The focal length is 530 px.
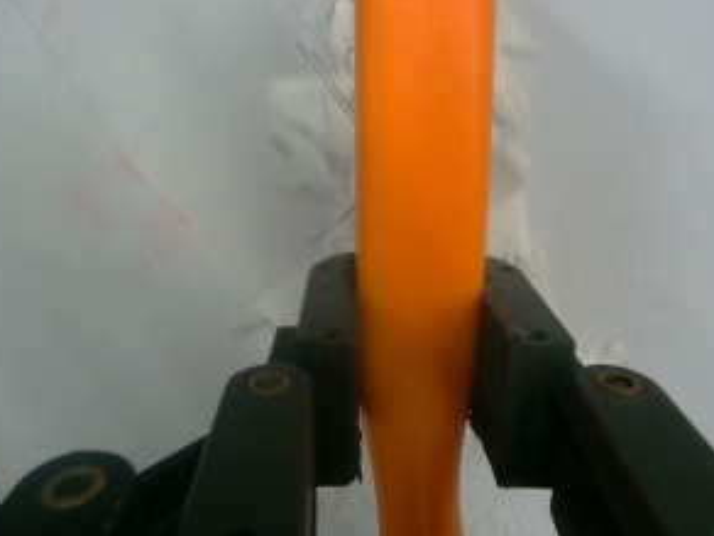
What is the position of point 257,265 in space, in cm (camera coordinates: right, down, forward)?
(-3.7, -0.1, 20.1)

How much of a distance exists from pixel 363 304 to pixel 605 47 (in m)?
0.18

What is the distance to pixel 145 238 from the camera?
0.20 meters

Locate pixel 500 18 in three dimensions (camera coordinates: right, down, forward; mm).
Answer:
(57, -100, 212)

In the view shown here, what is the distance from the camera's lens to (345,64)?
8.36 inches

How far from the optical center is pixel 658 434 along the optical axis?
0.199 feet

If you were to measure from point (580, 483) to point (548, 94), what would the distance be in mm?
173

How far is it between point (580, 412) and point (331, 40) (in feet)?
0.61

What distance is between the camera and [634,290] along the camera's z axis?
19.4cm

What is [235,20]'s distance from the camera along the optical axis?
0.715 feet

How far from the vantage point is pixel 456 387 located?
0.09m

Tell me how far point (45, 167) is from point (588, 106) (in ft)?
0.70

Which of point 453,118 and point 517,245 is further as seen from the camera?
point 517,245

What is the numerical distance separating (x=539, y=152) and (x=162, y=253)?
5.87 inches

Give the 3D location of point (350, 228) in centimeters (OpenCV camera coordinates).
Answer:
(-0.2, -1.5, 20.2)

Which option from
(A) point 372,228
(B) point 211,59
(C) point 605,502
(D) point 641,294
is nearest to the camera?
(C) point 605,502

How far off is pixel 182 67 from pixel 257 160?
5.2 centimetres

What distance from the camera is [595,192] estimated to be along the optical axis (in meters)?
0.20

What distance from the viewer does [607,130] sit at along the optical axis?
20.2 cm

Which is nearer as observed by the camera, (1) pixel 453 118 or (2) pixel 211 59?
(1) pixel 453 118

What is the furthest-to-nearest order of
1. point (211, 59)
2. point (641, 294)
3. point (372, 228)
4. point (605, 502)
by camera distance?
point (211, 59), point (641, 294), point (372, 228), point (605, 502)

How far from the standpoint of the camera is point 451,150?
3.27 inches

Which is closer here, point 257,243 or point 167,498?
point 167,498
